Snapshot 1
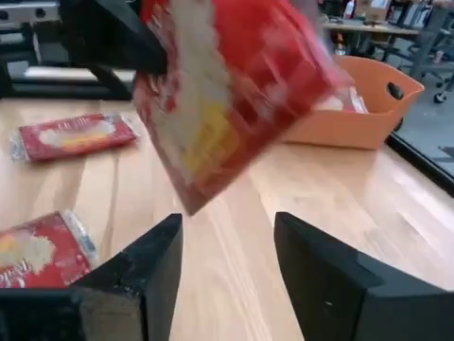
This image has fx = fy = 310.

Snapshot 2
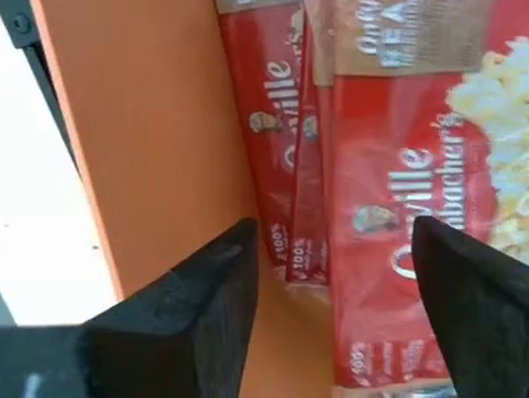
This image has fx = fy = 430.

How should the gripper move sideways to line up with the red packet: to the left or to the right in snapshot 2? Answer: right
